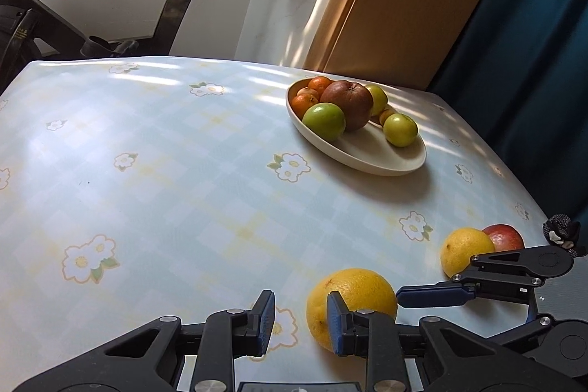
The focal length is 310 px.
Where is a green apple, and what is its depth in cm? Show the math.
Location: (325, 118)
Endpoints: (310, 107), (343, 131)
Span in the image = √((343 - 310)² + (131 - 107)²) = 41 px
True span ≈ 4.5 cm
Depth = focal length × true span / span in the image = 310 × 4.5 / 41 = 34.0 cm
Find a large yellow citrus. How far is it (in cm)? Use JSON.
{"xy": [363, 289], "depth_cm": 17.9}
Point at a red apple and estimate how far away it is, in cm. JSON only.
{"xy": [351, 98], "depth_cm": 33.6}
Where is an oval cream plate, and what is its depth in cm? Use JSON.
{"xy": [363, 149], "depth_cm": 36.4}
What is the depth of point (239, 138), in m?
0.310
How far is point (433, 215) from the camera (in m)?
0.341
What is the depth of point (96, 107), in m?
0.273
